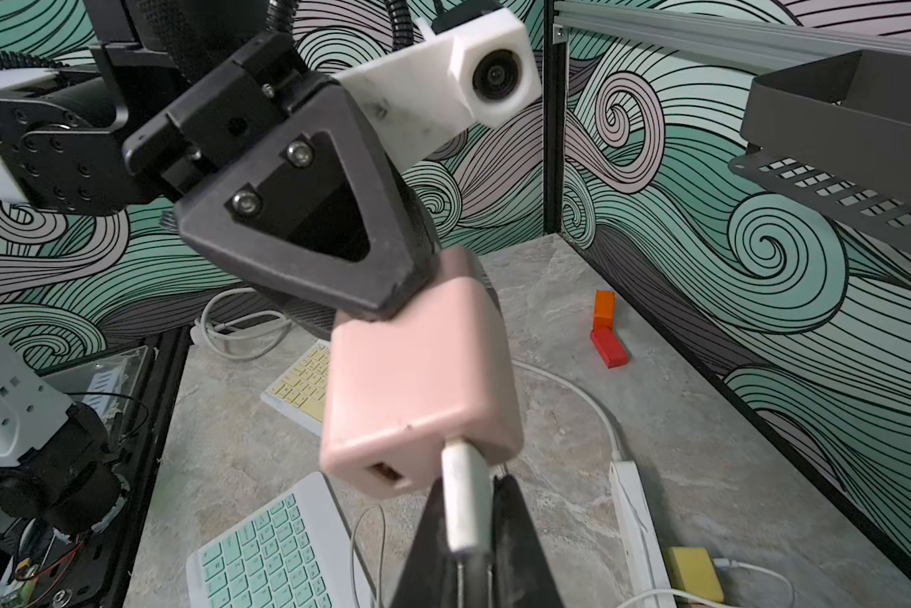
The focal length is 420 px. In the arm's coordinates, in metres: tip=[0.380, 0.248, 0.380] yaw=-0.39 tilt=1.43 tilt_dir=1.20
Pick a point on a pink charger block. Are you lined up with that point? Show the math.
Pink charger block: pixel (420, 389)
Where the gripper would land if lowered vertically: (469, 500)
Error right in the image ~ -0.007 m
Error up in the image ~ 0.010 m
Image right, in the arm's axes = (cos(yaw), sin(yaw)) = (cos(-0.39), sin(-0.39)) = (0.925, -0.380)
Image up, in the arm's axes = (-sin(yaw), cos(yaw)) = (0.380, 0.925)
Move = error right * image right + error up * image up = -0.007 * (0.925, -0.380) + 0.010 * (0.380, 0.925) = (-0.003, 0.012) m
Target = tip + move = (0.380, 0.248) + (-0.003, 0.012) = (0.377, 0.260) m
Distance to move = sqrt((-0.003)**2 + 0.012**2) = 0.012 m
Lined up (within 0.02 m)? 0.012 < 0.02, so yes
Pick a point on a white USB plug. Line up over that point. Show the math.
White USB plug: pixel (464, 499)
Where the gripper would land if lowered vertically: (469, 500)
Error right in the image ~ 0.002 m
Error up in the image ~ -0.009 m
Image right, in the arm's axes = (cos(yaw), sin(yaw)) = (cos(-0.39), sin(-0.39)) = (0.925, -0.380)
Image up, in the arm's axes = (-sin(yaw), cos(yaw)) = (0.380, 0.925)
Move = error right * image right + error up * image up = 0.002 * (0.925, -0.380) + (-0.009) * (0.380, 0.925) = (-0.002, -0.009) m
Target = tip + move = (0.380, 0.248) + (-0.002, -0.009) = (0.378, 0.239) m
Distance to move = sqrt((-0.002)**2 + (-0.009)**2) = 0.009 m
Lined up before the move (within 0.02 m)? 0.009 < 0.02, so yes
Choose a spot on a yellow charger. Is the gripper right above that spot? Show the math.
Yellow charger: pixel (696, 574)
Where the gripper would land if lowered vertically: (469, 500)
Error right in the image ~ 0.168 m
Error up in the image ~ 0.115 m (measured parallel to the ground, though from here the point appears below the landing spot)
Image right, in the arm's axes = (cos(yaw), sin(yaw)) = (cos(-0.39), sin(-0.39)) = (0.925, -0.380)
Image up, in the arm's axes = (-sin(yaw), cos(yaw)) = (0.380, 0.925)
Move = error right * image right + error up * image up = 0.168 * (0.925, -0.380) + 0.115 * (0.380, 0.925) = (0.199, 0.043) m
Target = tip + move = (0.380, 0.248) + (0.199, 0.043) = (0.579, 0.291) m
Distance to move = sqrt(0.199**2 + 0.043**2) = 0.204 m
Lined up (within 0.02 m)? 0.204 >= 0.02, so no
